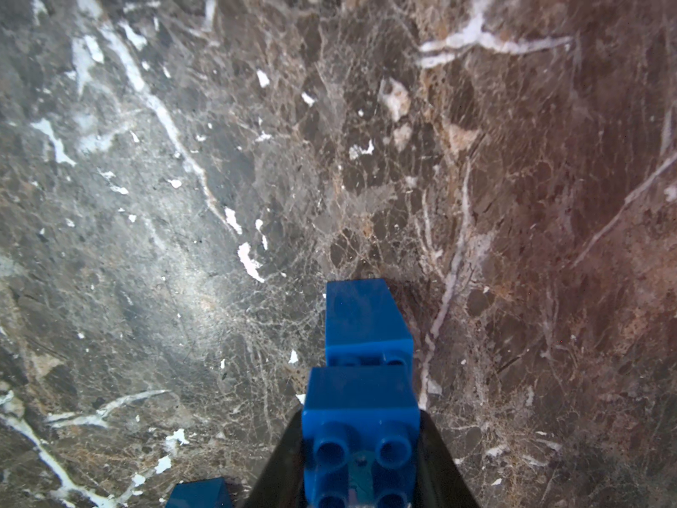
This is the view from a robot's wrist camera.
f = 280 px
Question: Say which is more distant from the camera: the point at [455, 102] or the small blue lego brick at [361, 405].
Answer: point at [455, 102]

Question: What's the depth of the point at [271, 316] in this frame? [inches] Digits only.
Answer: 6.3

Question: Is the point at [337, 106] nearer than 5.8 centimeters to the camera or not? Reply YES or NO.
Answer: NO

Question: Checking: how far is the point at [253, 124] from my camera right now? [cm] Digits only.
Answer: 13.2

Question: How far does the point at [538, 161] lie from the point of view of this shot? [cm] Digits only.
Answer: 13.9

